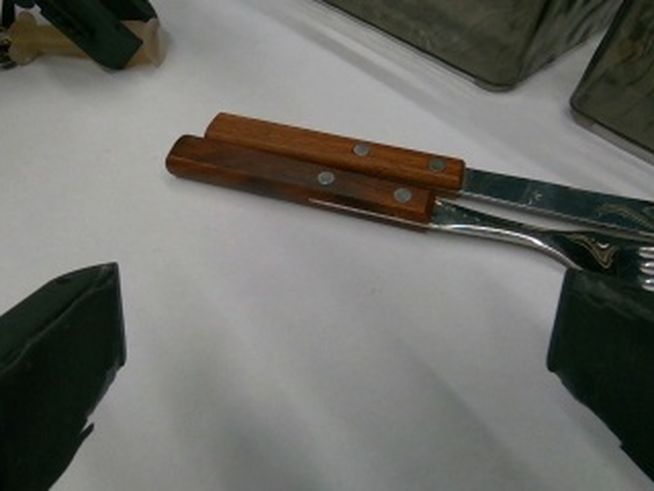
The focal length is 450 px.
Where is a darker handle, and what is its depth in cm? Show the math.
Pixel: (207, 160)
Edges: (171, 153), (430, 210)
Size in pixels = √((430 - 171)² + (210 - 153)²) = 265 px
Physical size ≈ 9.4 cm
Distance = focal length × physical size / size in pixels = 450 × 9.4 / 265 = 16.0 cm
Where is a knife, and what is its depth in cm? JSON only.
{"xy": [438, 172], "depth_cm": 15.1}
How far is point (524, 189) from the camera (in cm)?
15.1
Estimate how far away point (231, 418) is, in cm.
11.6
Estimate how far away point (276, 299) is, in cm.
13.6
